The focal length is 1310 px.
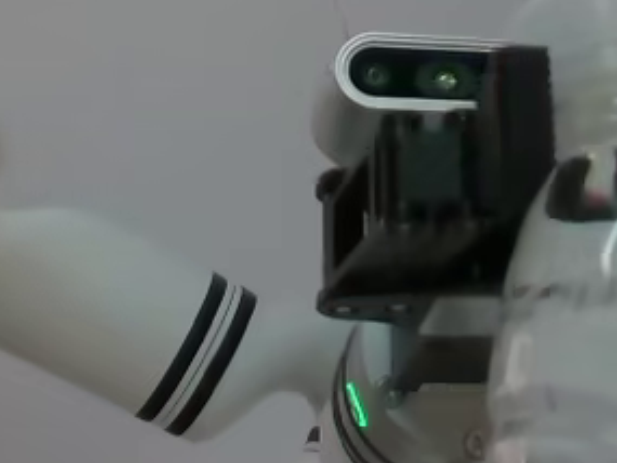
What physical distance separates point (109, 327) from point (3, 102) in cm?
41.0

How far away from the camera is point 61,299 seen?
1.517 ft

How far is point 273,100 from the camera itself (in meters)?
0.848

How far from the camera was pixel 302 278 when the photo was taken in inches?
33.85

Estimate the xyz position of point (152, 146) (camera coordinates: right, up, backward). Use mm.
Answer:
(-99, 55, -848)

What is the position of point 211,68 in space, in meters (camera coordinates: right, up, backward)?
(-0.062, 0.105, -0.844)

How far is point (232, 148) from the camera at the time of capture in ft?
2.788

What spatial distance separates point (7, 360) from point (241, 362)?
41.4 cm

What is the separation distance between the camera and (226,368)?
47.5 centimetres

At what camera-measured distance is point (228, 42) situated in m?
0.843

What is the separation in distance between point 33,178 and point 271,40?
0.173 m

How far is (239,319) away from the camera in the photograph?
1.572 feet

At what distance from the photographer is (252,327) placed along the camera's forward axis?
48.1 centimetres

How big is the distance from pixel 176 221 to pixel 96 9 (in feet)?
0.471

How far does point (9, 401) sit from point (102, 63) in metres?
0.221

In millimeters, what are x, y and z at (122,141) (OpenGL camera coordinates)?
(-118, 58, -847)

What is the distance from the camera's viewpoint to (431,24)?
2.771ft
